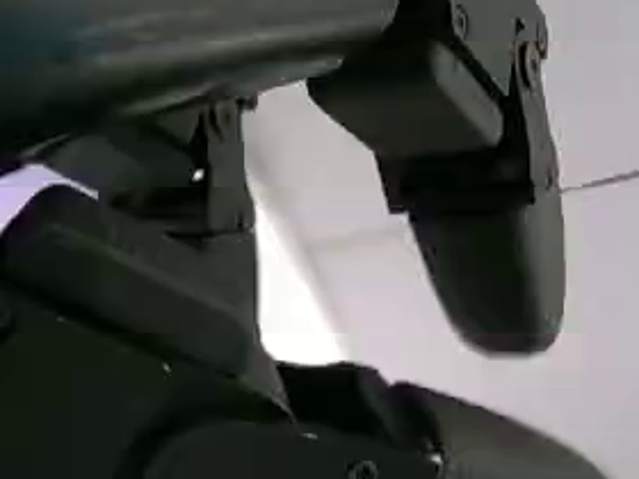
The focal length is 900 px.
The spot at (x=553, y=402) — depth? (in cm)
approx. 68.9 cm
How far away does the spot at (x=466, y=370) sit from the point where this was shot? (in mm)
approx. 698 mm
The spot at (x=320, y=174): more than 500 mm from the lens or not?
yes
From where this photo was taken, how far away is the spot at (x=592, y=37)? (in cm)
approx. 53.2 cm
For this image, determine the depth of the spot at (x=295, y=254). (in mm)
approx. 633 mm
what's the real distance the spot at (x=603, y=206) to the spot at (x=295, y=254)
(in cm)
approx. 21.3 cm
